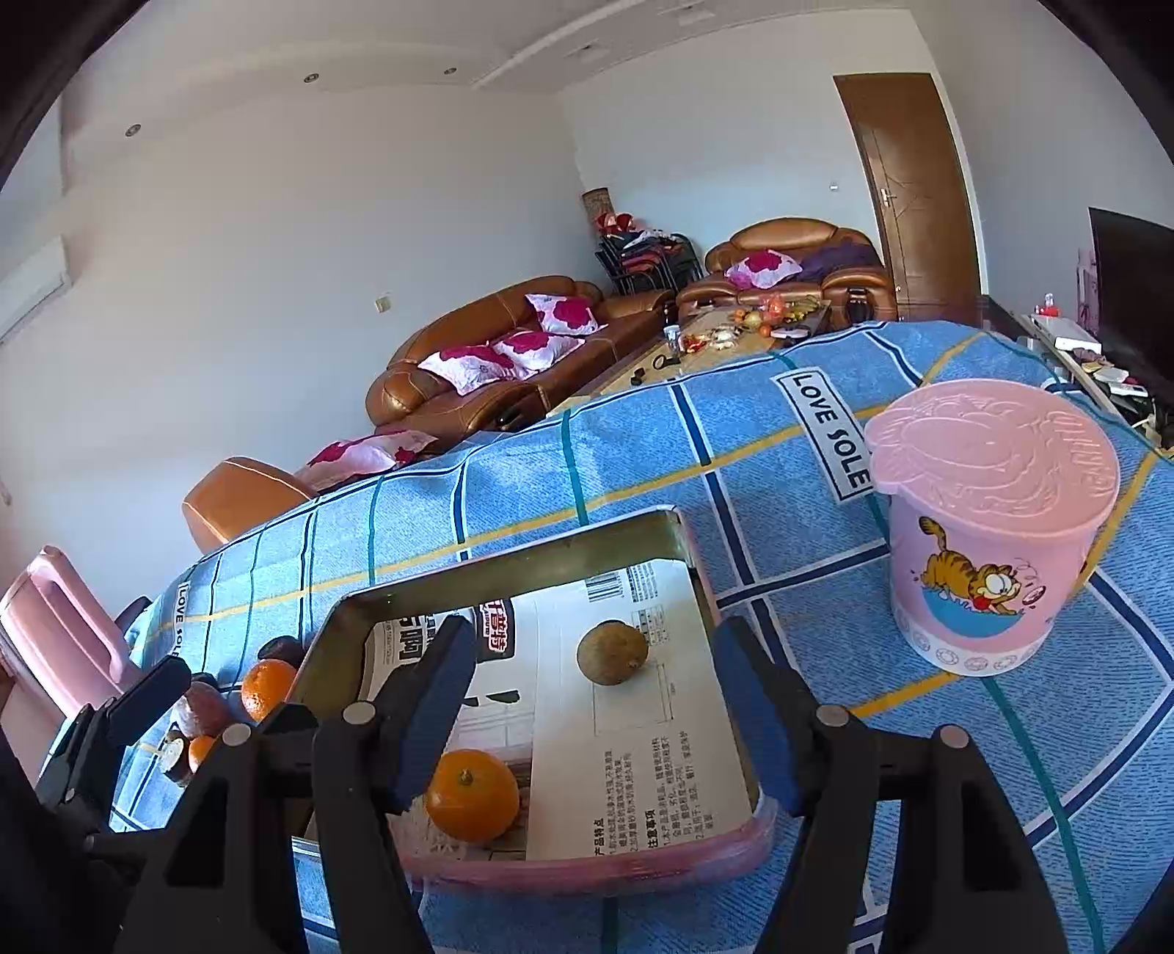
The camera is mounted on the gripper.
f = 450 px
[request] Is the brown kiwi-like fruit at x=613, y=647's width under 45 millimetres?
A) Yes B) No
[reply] A
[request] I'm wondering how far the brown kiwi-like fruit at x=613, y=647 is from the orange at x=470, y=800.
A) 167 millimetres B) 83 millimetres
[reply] B
